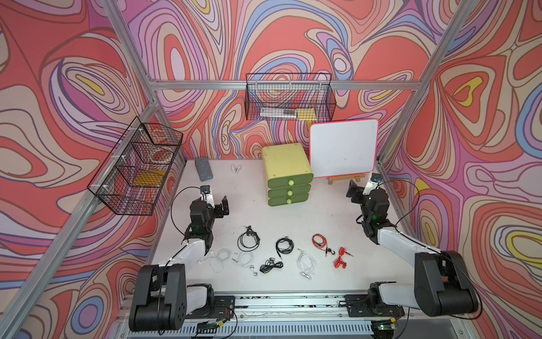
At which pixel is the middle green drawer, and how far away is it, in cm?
(301, 189), 93.4 cm
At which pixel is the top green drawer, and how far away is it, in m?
(307, 178), 0.875 m
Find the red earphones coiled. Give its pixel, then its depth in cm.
(320, 242), 90.9 cm
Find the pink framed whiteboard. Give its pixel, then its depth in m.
(337, 148), 1.022 m
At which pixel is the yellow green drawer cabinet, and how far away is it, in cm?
(288, 175), 86.2 cm
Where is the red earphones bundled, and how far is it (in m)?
(338, 262), 0.832 m
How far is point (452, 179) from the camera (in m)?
0.77
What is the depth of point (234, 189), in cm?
109.5
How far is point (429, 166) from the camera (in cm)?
87.5
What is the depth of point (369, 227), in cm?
67.7
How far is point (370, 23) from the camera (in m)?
0.76
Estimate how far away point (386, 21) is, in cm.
75.3
